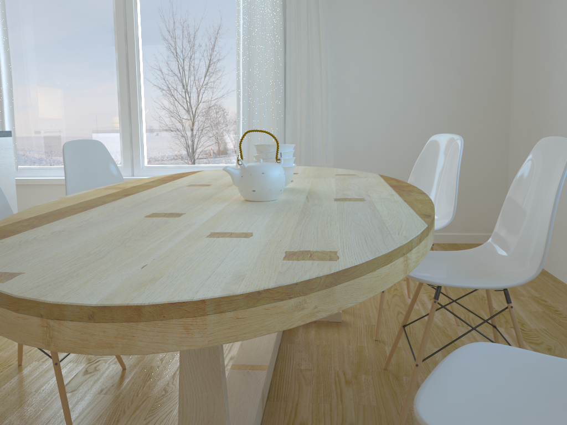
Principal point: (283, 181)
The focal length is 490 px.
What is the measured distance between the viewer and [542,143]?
1.65 metres

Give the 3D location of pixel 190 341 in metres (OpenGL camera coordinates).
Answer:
(-0.12, -0.20, -0.63)

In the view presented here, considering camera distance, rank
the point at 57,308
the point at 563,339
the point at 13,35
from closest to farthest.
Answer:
the point at 57,308
the point at 563,339
the point at 13,35

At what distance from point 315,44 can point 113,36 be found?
171cm

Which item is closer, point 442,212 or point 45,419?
point 45,419

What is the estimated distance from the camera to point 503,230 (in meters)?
1.76

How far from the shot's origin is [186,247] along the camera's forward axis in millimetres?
897

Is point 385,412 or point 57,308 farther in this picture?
point 385,412

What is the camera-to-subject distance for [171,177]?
2189mm

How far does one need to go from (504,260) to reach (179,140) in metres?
3.03

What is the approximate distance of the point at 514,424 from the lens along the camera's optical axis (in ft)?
2.65

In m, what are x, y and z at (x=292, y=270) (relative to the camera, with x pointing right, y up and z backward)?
(0.01, -0.13, -0.74)

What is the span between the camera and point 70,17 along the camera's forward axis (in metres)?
4.12

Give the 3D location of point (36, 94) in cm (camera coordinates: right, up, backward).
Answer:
(-213, 75, -423)

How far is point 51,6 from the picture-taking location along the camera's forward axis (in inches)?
163

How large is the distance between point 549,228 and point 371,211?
0.57m

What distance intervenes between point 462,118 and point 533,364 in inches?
122

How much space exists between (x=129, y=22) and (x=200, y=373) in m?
3.59

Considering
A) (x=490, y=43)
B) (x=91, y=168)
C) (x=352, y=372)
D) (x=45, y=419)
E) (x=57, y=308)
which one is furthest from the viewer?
(x=490, y=43)

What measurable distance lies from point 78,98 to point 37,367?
2770mm

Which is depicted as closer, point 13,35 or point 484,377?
point 484,377

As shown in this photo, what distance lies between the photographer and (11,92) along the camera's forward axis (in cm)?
413

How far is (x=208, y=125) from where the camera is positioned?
13.5 ft
